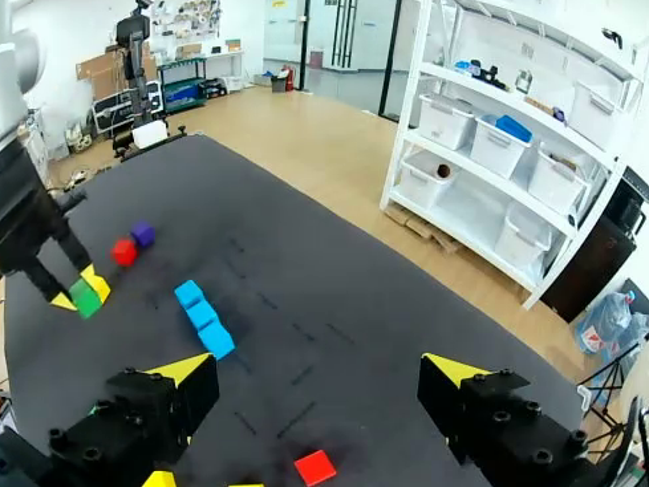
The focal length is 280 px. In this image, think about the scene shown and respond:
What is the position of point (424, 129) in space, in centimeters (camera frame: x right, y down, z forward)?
(52.4, -61.5, 134.3)

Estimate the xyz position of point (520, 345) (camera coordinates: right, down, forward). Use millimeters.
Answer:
(307, 155, 338)

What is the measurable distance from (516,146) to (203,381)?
1403 millimetres

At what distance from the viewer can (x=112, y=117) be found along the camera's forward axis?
8.269 ft

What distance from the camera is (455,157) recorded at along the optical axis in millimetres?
1268

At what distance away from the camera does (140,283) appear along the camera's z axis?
14.46 inches

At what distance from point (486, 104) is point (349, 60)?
243.4cm

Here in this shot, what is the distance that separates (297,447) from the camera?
0.773 ft

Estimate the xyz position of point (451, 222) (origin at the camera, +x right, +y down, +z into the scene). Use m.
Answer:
(0.732, -0.130, 1.502)

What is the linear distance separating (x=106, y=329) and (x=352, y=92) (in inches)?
150.61

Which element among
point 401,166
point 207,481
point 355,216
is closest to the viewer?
point 207,481

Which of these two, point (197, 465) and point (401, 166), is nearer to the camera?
point (197, 465)

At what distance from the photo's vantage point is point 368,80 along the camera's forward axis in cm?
311.9

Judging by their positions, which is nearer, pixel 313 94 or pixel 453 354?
pixel 453 354

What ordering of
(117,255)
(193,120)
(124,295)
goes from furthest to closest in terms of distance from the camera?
1. (193,120)
2. (117,255)
3. (124,295)

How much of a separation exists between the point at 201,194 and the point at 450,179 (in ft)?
4.375

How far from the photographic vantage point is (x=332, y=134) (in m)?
2.665

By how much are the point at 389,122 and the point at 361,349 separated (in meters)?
3.327

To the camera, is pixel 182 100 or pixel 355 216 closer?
pixel 355 216

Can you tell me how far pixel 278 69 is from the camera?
391.2cm

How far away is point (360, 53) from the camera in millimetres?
2953

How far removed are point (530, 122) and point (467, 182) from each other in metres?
0.638

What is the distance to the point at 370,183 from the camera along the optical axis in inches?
80.17
